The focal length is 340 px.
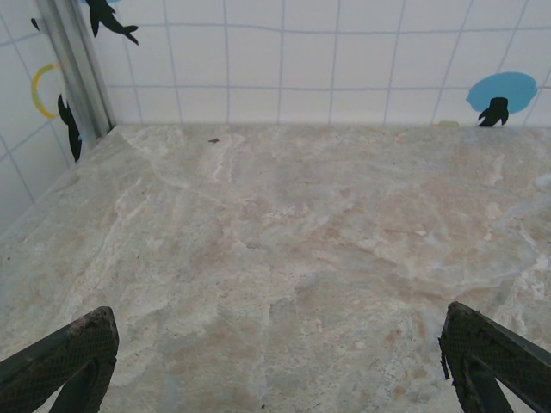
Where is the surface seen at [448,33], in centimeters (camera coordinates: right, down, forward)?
(21.9, -22.0, 42.1)

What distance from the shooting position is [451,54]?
1.429ft

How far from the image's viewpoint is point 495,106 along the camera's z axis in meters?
0.474

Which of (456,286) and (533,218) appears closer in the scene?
(456,286)

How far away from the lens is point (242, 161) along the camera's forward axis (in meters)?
0.383

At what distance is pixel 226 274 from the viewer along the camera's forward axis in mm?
252

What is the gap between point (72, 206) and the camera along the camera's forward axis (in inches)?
12.70

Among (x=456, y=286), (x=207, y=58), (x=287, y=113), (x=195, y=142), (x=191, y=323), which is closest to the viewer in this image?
(x=191, y=323)

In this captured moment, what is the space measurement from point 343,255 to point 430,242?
0.075 metres

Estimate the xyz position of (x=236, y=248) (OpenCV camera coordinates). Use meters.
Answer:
(-0.031, 0.032, 0.273)

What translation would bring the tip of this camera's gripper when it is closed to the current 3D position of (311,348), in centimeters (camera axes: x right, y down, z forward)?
(2.1, 5.3, 10.9)

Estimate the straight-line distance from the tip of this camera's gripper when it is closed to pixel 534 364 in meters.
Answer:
0.058

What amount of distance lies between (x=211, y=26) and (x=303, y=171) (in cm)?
23.2

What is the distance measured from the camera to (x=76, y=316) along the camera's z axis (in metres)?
0.224

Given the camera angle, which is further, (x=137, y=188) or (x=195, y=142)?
(x=195, y=142)

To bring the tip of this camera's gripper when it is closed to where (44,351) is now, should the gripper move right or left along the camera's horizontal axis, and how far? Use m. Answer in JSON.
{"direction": "left", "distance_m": 0.048}

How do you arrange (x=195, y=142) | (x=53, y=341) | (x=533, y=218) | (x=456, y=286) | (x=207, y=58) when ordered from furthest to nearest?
1. (x=207, y=58)
2. (x=195, y=142)
3. (x=533, y=218)
4. (x=456, y=286)
5. (x=53, y=341)

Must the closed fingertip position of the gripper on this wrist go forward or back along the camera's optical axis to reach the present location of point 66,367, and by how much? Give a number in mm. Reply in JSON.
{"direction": "back", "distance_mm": 22}

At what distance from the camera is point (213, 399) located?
18.2 centimetres

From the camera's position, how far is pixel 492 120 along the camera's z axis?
48.6 centimetres

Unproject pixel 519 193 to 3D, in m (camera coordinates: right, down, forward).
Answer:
(0.240, -0.015, 0.326)

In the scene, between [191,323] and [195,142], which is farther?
[195,142]

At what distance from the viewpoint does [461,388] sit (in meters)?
0.086

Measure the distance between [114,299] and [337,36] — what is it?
1.292ft

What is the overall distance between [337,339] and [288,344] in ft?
0.101

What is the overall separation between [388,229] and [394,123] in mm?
265

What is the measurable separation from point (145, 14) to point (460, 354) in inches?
19.23
